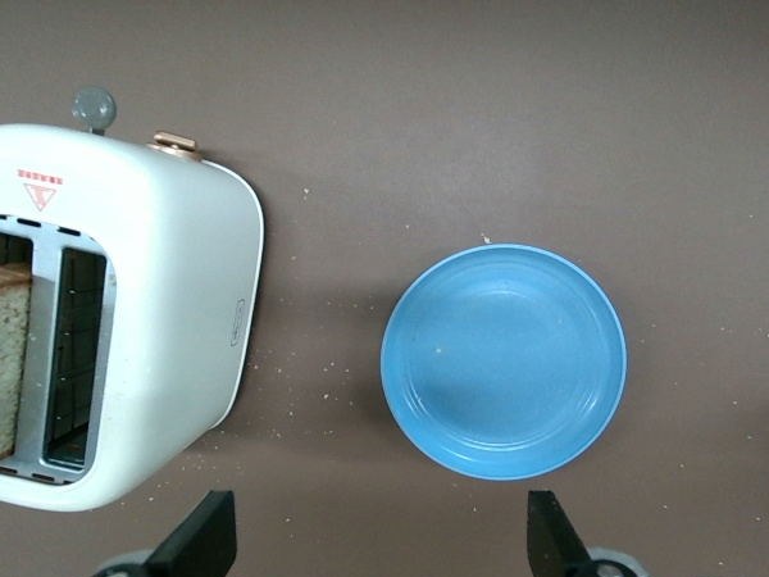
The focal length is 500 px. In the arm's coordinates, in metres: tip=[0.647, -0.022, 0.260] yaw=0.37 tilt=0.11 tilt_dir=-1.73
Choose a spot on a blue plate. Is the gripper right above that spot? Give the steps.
Blue plate: pixel (505, 346)
Where the gripper would land: (419, 330)
Error right in the picture ≈ 0.072 m
Error up in the picture ≈ -0.015 m
Picture right, in the arm's axes = (cos(yaw), sin(yaw)) = (cos(0.37), sin(0.37)) = (0.932, 0.362)
Picture up, in the arm's axes = (-sin(yaw), cos(yaw)) = (-0.362, 0.932)
Move = error right × picture right + error up × picture up = 0.072 × (0.932, 0.362) + (-0.015) × (-0.362, 0.932) = (0.073, 0.012) m
Goal = tip + move = (0.647, -0.022) + (0.073, 0.012) = (0.720, -0.010) m
Distance to move = √(0.073² + 0.012²) = 0.074 m
Lined up (within 0.02 m)? 0.074 ≥ 0.02, so no
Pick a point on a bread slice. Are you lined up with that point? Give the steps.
Bread slice: pixel (16, 276)
Where the gripper would land: (419, 330)
Error right in the picture ≈ -0.211 m
Error up in the picture ≈ 0.067 m
Picture right, in the arm's axes = (cos(yaw), sin(yaw)) = (cos(0.37), sin(0.37)) = (0.932, 0.362)
Picture up, in the arm's axes = (-sin(yaw), cos(yaw)) = (-0.362, 0.932)
Move = error right × picture right + error up × picture up = -0.211 × (0.932, 0.362) + 0.067 × (-0.362, 0.932) = (-0.221, -0.014) m
Goal = tip + move = (0.647, -0.022) + (-0.221, -0.014) = (0.426, -0.036) m
Distance to move = √((-0.221)² + (-0.014)²) = 0.221 m
Lined up (within 0.02 m)? 0.221 ≥ 0.02, so no
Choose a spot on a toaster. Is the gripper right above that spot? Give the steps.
Toaster: pixel (132, 240)
Where the gripper would land: (419, 330)
Error right in the picture ≈ -0.146 m
Error up in the picture ≈ 0.085 m
Picture right, in the arm's axes = (cos(yaw), sin(yaw)) = (cos(0.37), sin(0.37)) = (0.932, 0.362)
Picture up, in the arm's axes = (-sin(yaw), cos(yaw)) = (-0.362, 0.932)
Move = error right × picture right + error up × picture up = -0.146 × (0.932, 0.362) + 0.085 × (-0.362, 0.932) = (-0.167, 0.026) m
Goal = tip + move = (0.647, -0.022) + (-0.167, 0.026) = (0.480, 0.004) m
Distance to move = √((-0.167)² + 0.026²) = 0.169 m
Lined up (within 0.02 m)? 0.169 ≥ 0.02, so no
